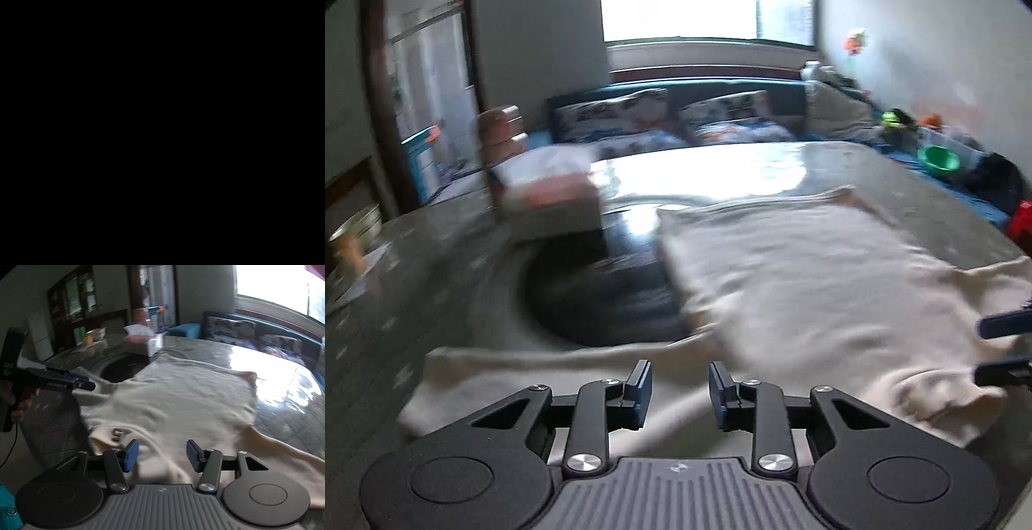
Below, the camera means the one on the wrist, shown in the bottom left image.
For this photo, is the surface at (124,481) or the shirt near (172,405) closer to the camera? surface at (124,481)
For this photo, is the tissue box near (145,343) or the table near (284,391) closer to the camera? table
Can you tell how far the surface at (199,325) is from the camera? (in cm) 158.5
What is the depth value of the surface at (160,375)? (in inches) 13.9
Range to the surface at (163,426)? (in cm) 22.7
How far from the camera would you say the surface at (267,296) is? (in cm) 153.0
